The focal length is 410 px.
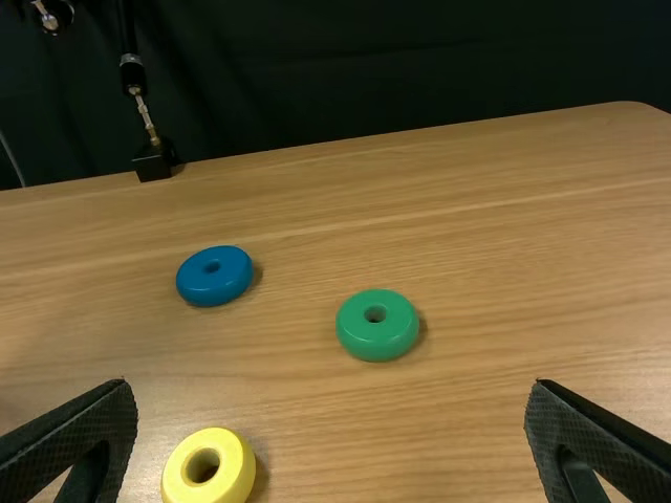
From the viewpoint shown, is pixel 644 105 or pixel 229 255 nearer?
pixel 229 255

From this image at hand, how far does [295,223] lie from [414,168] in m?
0.174

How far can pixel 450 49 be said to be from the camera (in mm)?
619

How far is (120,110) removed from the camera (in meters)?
0.678

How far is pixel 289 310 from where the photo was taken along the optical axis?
0.327 metres

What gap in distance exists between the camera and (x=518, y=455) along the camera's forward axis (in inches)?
8.48

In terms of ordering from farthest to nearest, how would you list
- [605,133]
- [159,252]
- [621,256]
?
[605,133] → [159,252] → [621,256]

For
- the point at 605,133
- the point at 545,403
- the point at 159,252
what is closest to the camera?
the point at 545,403

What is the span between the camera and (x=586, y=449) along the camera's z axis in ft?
0.238

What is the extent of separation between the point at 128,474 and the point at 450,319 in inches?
9.06

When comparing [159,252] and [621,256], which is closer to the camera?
[621,256]

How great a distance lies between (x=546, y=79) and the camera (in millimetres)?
635

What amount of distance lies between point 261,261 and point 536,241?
249 mm

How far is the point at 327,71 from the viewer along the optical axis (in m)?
0.648

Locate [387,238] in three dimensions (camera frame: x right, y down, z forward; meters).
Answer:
(0.056, -0.014, 0.390)

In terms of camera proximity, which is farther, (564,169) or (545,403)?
(564,169)

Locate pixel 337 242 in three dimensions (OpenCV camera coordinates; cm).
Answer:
(0.8, -1.0, 39.5)

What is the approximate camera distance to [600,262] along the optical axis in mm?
326

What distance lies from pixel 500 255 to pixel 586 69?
0.471 m

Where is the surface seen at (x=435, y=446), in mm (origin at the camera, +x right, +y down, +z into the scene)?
(59, 108, 225)

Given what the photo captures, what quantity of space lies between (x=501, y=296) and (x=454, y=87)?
45.8 centimetres

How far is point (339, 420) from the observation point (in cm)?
24.5

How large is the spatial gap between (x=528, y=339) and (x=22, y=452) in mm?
283
